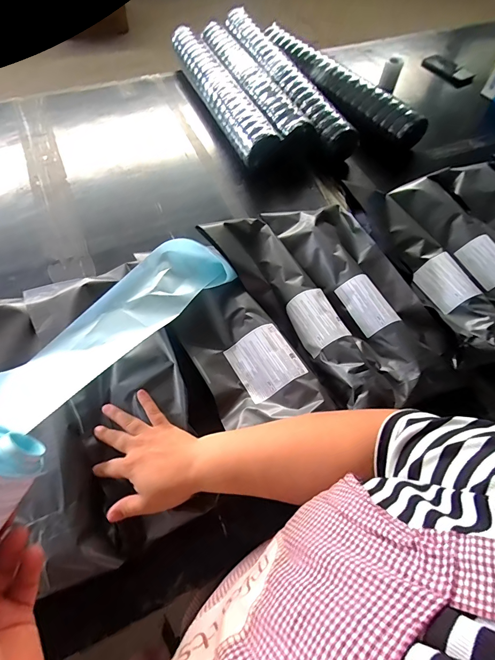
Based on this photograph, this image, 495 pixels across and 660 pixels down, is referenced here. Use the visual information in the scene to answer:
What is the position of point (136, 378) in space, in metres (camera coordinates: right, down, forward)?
(-0.161, 0.071, 0.507)

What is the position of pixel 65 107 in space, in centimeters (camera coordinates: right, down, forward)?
(-49.3, -60.1, 95.2)

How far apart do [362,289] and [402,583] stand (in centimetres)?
46.3

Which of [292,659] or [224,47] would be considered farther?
[224,47]

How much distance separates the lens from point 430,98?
1391 millimetres

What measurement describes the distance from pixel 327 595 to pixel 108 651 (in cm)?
63.4

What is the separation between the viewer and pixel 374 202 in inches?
26.89

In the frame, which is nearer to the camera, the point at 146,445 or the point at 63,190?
the point at 146,445

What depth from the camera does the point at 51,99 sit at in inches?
38.33

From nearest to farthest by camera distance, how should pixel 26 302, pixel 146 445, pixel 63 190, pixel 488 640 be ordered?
pixel 488 640 < pixel 146 445 < pixel 26 302 < pixel 63 190

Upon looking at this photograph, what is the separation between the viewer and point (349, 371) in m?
0.510

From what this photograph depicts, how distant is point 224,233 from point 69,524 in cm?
46.6

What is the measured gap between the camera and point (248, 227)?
649 mm

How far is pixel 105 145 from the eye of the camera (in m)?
0.873

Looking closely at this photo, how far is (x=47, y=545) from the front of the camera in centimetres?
38.6

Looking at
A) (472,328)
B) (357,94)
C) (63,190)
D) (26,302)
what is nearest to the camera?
(26,302)

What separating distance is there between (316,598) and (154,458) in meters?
0.244

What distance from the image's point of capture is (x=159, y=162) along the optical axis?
2.802 feet

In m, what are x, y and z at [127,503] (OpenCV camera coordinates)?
(-0.139, 0.201, 0.407)

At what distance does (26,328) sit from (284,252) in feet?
1.420

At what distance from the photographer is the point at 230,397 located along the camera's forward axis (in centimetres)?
52.6

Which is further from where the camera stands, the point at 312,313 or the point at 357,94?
the point at 357,94

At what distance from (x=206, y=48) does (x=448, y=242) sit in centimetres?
86.3
